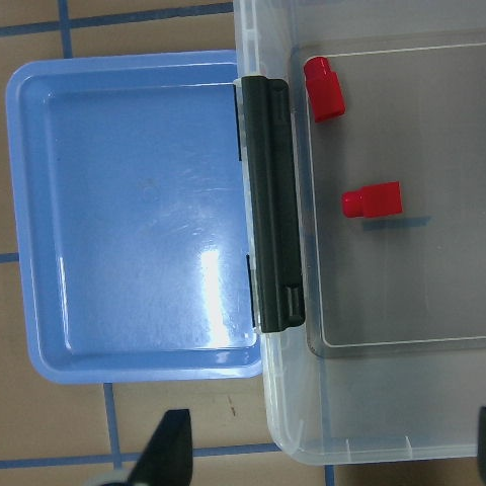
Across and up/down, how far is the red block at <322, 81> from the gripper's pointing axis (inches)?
0.3in to the right, 7.3in up
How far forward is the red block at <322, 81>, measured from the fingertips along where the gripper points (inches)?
~12.4in
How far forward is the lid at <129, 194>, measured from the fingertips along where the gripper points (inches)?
~14.0in
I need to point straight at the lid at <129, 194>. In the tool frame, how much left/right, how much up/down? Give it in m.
0.199m to the left, 0.075m up
